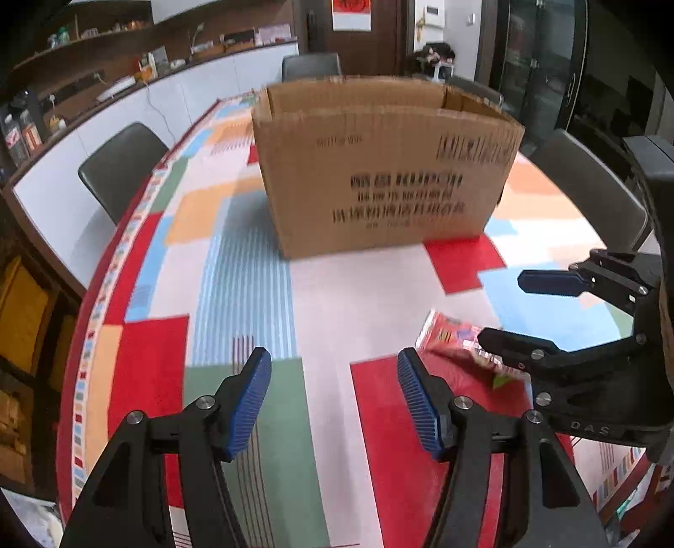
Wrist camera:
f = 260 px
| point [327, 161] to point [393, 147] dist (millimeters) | 50 |
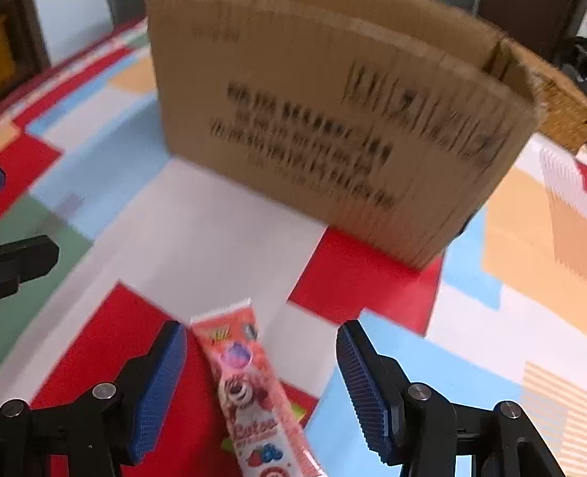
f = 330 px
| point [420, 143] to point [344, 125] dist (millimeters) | 41 |
